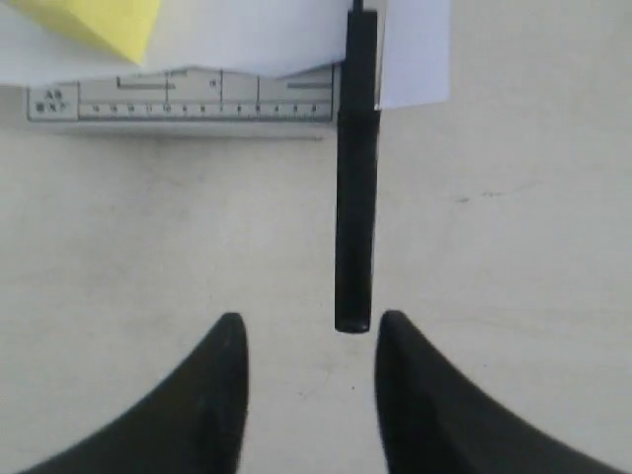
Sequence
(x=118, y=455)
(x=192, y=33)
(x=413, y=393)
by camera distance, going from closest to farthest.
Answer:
1. (x=118, y=455)
2. (x=413, y=393)
3. (x=192, y=33)

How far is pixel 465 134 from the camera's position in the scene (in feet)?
0.944

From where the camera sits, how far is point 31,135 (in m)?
0.320

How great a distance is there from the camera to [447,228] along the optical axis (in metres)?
0.289

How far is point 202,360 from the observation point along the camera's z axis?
9.2cm

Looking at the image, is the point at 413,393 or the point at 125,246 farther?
the point at 125,246

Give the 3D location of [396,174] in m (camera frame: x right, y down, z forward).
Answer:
(0.051, -0.021, 0.293)

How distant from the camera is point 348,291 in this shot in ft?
0.732

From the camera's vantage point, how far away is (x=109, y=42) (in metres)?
0.240

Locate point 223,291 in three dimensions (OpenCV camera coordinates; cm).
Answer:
(-5.5, 5.1, 30.5)

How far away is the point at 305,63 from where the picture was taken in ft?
0.849

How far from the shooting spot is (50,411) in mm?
317

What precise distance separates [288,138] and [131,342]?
163 mm

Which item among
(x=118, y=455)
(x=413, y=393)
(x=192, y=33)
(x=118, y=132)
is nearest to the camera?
(x=118, y=455)

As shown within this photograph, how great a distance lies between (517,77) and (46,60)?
0.267 metres

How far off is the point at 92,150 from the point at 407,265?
0.211m

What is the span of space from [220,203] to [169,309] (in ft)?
0.244

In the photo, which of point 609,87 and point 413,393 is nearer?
point 413,393

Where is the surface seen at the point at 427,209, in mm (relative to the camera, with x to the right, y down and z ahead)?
(69, 0, 291)

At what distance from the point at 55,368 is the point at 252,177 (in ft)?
0.582

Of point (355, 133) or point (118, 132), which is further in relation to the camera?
point (118, 132)

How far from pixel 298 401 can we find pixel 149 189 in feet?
0.529

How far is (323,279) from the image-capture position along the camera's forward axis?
11.73 inches
